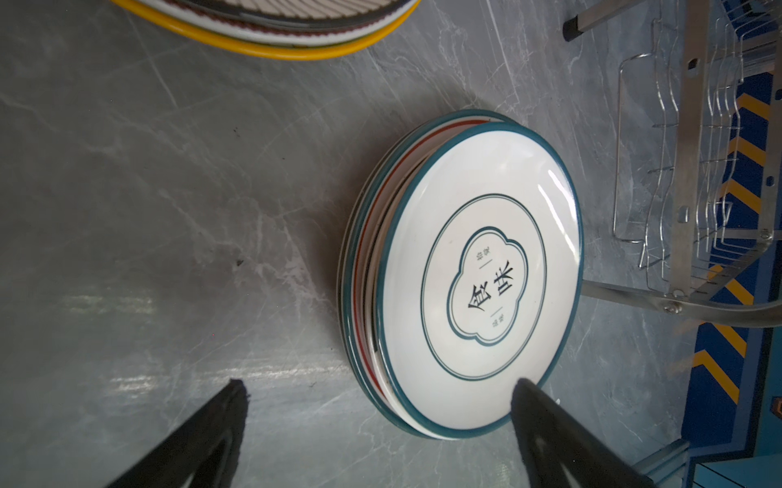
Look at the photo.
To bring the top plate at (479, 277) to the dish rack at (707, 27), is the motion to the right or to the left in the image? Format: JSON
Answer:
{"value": "right"}
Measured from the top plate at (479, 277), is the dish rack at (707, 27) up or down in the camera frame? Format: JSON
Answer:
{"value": "up"}
